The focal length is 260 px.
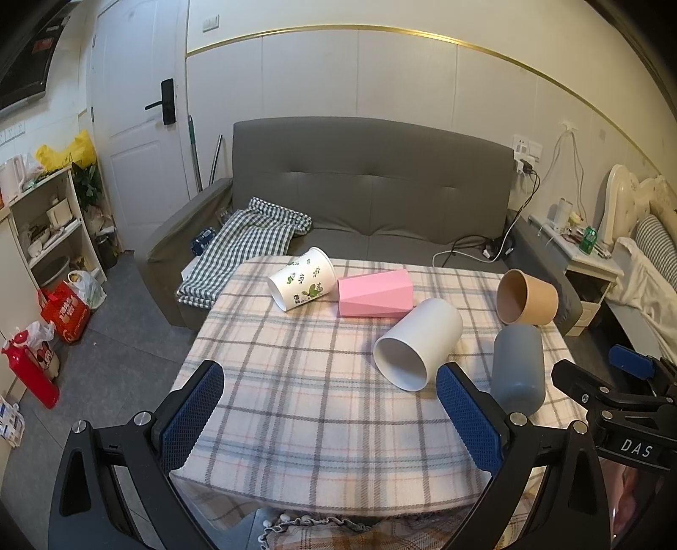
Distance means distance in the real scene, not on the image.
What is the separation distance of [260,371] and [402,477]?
0.194 m

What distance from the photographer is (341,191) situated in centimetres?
93.9

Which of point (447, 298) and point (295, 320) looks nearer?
point (295, 320)

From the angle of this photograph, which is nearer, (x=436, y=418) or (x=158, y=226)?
(x=436, y=418)

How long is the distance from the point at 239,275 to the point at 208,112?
39.51 inches

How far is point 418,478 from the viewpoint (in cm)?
18.6

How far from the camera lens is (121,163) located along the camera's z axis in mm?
1089

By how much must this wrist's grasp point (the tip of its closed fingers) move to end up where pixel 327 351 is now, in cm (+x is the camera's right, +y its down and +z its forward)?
(-0.1, 4.2, 18.2)

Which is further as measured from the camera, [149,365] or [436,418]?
[149,365]

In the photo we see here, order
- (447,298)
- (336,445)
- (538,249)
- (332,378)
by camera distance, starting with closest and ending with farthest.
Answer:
1. (336,445)
2. (332,378)
3. (447,298)
4. (538,249)

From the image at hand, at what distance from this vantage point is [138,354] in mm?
872

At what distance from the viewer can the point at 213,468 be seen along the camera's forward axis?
0.189 m

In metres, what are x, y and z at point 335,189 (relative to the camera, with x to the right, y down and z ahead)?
(0.028, -0.378, 0.939)

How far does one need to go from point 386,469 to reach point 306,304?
0.249m

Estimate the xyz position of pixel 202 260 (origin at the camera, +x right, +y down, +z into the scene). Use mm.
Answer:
(-400, -92, 755)

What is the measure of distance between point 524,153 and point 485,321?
97.4 cm

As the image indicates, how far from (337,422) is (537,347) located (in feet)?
0.794

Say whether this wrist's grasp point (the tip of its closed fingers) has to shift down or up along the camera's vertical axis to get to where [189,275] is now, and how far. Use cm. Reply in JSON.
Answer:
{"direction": "up", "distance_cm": 7.7}

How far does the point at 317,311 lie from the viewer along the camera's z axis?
0.367 meters

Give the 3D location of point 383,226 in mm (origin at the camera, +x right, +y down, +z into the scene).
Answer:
(214, -244, 975)

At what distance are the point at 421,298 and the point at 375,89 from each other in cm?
88.1

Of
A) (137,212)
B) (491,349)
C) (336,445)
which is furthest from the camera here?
(137,212)

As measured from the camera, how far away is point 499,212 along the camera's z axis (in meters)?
0.855

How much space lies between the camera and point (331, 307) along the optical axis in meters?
0.375

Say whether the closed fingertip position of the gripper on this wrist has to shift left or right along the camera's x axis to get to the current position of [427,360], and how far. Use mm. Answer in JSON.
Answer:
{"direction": "right", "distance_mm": 95}

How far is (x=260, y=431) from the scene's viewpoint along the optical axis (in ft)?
0.744

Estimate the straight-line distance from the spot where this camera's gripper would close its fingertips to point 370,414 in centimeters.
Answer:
15.6
